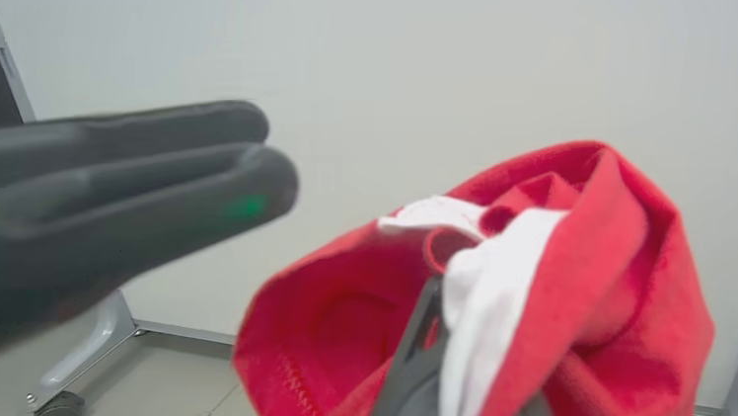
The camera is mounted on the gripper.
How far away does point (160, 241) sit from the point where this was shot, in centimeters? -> 7.2 cm
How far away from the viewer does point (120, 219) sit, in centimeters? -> 7.1 cm
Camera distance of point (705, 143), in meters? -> 0.418 m
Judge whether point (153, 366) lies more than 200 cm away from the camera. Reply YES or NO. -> NO
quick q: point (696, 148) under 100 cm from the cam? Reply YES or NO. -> YES
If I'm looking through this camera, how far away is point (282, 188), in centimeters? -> 8.1 cm
